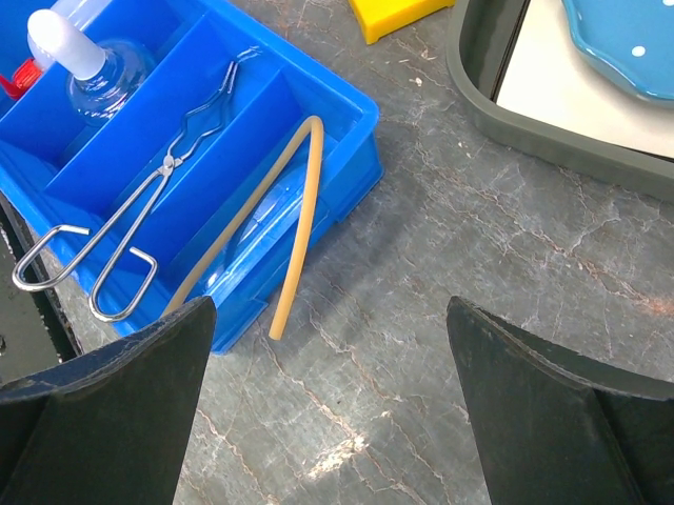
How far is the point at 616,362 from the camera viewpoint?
10.14 inches

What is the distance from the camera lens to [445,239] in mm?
296

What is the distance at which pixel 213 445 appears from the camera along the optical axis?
0.974ft

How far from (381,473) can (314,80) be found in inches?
10.05

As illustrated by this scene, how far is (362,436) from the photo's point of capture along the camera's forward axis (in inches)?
10.95

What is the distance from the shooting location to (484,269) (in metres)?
0.29

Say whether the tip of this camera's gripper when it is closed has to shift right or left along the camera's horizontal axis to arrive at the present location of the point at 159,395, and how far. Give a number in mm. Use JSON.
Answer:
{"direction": "left", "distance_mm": 42}

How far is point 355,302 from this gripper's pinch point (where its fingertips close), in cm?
15.2

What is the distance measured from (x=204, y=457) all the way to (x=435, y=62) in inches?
13.75

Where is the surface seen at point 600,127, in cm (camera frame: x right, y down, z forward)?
(16.7, -7.9, 25.6)

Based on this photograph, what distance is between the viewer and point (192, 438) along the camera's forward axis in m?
0.30

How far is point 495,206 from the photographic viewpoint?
0.29 metres

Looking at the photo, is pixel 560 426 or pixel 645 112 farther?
pixel 645 112

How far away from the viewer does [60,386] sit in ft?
0.24

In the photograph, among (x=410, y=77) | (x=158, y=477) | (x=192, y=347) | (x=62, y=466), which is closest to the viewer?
(x=62, y=466)

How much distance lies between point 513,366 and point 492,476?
0.04 m

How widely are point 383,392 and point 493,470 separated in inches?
6.96

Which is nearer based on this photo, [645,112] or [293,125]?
[645,112]

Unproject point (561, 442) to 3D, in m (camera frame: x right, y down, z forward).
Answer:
(0.042, 0.035, 0.076)

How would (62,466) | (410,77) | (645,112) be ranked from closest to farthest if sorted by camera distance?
(62,466), (645,112), (410,77)

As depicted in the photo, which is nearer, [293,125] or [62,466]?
[62,466]

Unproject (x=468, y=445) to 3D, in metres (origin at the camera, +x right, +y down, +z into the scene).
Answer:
(0.086, 0.124, 0.264)

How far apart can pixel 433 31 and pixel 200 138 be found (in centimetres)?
20.7

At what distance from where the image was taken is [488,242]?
289mm

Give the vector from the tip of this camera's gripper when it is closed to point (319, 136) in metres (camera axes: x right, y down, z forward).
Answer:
(-0.007, -0.089, 0.092)

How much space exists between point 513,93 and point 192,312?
0.813ft

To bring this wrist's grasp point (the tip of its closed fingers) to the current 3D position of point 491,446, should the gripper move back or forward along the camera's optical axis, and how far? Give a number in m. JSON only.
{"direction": "back", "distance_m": 0.039}
